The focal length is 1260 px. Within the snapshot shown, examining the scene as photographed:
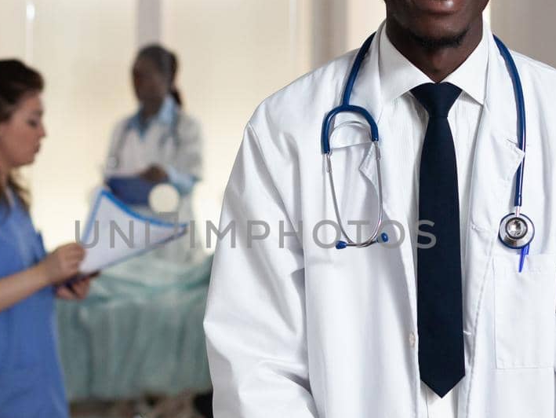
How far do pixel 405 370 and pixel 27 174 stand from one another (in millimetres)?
1745

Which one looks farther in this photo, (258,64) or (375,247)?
(258,64)

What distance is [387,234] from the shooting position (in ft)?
5.15

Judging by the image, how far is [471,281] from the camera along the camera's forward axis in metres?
1.58

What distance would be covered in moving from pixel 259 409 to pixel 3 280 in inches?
51.1

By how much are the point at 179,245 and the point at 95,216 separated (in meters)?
0.24

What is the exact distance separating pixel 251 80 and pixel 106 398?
0.88 meters

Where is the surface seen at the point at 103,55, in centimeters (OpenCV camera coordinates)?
(-43, -38, 310)

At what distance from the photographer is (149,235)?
301 cm

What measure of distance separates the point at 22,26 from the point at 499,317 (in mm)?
1888

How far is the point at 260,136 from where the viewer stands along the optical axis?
5.34ft

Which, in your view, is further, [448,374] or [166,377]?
[166,377]

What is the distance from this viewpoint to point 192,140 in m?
3.09

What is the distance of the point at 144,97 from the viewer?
3.10 meters

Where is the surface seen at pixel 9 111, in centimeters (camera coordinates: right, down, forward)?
(-60, -22, 278)

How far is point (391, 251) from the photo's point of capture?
1.59 meters

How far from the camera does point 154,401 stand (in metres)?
3.15

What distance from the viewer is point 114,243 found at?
2894 mm

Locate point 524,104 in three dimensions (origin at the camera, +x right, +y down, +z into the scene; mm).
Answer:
(318, -134, 1633)

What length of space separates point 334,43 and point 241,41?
23 cm

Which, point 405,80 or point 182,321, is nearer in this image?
point 405,80
